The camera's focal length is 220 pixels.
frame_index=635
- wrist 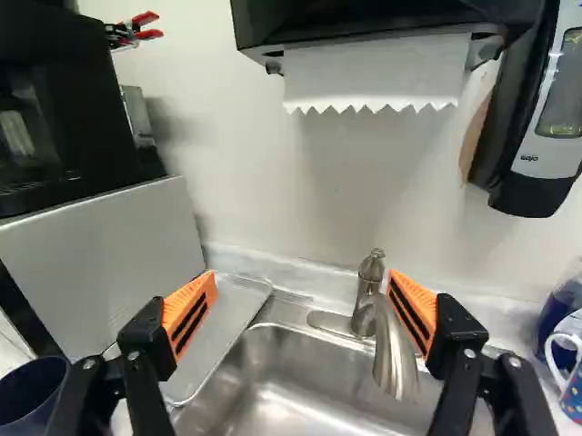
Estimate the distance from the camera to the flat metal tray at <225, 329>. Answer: It's roughly 47.6 cm from the lens.
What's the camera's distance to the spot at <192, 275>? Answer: The depth is 59.4 cm.
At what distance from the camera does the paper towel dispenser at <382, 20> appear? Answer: Looks like 18.1 cm.
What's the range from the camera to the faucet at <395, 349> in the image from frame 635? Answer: 24.0 cm or so.
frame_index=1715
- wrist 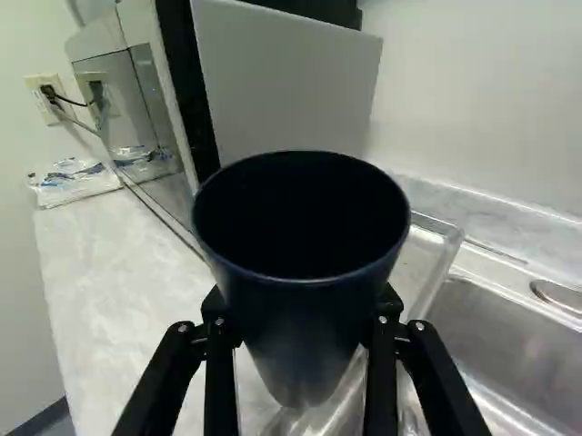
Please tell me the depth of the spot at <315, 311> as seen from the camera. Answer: Looks like 6.7 cm.
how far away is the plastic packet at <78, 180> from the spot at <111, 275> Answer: roughly 35.6 cm
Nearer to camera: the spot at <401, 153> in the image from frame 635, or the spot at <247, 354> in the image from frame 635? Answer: The spot at <401, 153> in the image from frame 635 is closer to the camera.
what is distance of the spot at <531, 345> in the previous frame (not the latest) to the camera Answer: 41.4 cm from the camera.
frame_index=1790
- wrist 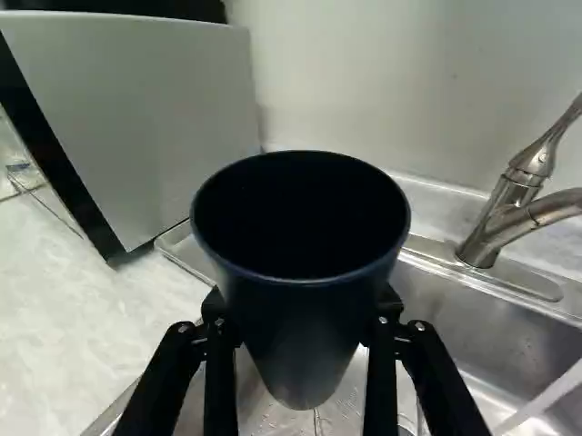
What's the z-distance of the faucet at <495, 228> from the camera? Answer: Approximately 29.1 cm.
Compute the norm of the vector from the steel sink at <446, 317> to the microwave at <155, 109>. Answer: Around 54.2 cm.
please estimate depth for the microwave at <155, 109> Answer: 27.9 cm from the camera.
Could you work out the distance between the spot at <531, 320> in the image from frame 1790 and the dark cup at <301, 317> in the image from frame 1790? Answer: roughly 41.7 cm
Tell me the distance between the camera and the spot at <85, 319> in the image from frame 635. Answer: 36.2 cm.
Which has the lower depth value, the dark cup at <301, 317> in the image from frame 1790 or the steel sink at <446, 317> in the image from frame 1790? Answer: The dark cup is in front.
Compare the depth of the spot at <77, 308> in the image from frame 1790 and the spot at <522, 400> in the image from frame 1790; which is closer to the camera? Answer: The spot at <77, 308> in the image from frame 1790 is nearer the lens.
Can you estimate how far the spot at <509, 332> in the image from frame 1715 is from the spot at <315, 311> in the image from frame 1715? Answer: I get 42.0 cm.
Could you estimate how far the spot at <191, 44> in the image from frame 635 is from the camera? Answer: I'd estimate 44.7 cm.
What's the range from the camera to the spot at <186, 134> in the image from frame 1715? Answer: Roughly 19.2 cm from the viewpoint.
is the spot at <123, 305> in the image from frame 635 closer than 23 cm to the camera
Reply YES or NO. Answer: NO
